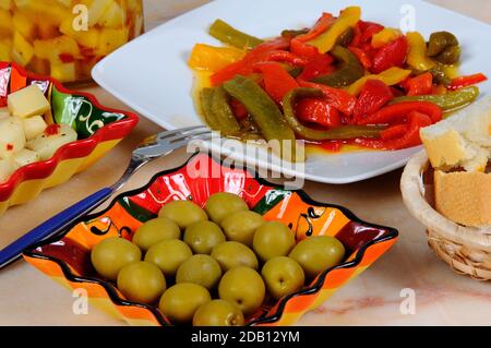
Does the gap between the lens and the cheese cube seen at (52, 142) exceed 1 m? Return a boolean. False
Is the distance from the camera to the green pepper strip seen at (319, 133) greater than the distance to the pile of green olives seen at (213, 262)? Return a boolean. True
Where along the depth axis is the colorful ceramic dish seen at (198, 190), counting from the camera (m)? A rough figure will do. 0.63 m
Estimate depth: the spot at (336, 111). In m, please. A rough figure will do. 0.72 m
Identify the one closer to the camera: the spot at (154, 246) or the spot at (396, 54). The spot at (154, 246)
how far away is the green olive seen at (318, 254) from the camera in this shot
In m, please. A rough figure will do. 0.58 m
